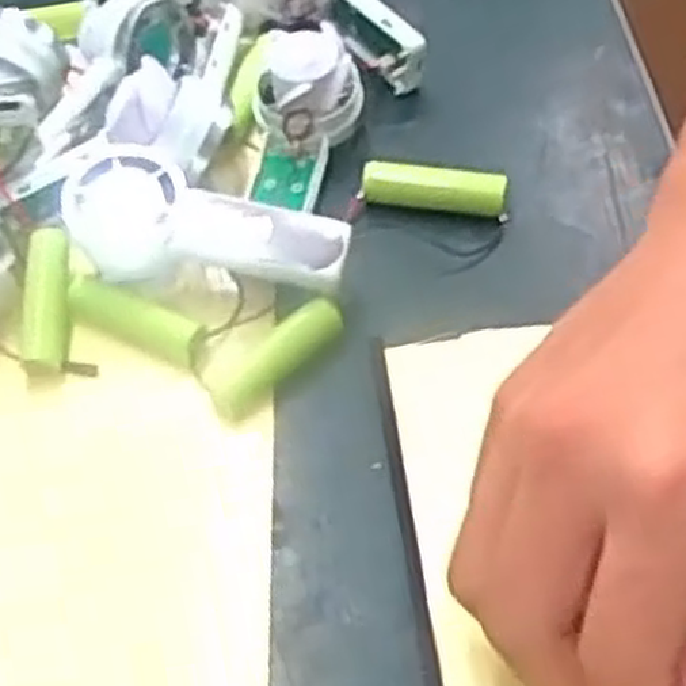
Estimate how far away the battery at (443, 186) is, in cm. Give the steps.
Opposite edges: (360, 180), (506, 198)
Real span ≈ 5.2 cm
Span in the image = √((506 − 360)² + (198 − 180)²) = 147 px
Focal length ≈ 1080 px
Distance = focal length × real span / span in the image = 1080 × 5.2 / 147 = 38.2 cm
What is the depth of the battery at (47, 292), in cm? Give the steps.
Opposite edges: (45, 227), (45, 375)
Real span ≈ 5.0 cm
Span in the image = 375 − 227 = 148 px
Distance = focal length × real span / span in the image = 1080 × 5.0 / 148 = 36.5 cm
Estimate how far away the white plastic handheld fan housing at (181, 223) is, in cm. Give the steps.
Opposite edges: (60, 210), (350, 227)
Real span ≈ 9.7 cm
Span in the image = √((350 − 60)² + (227 − 210)²) = 290 px
Distance = focal length × real span / span in the image = 1080 × 9.7 / 290 = 36.1 cm
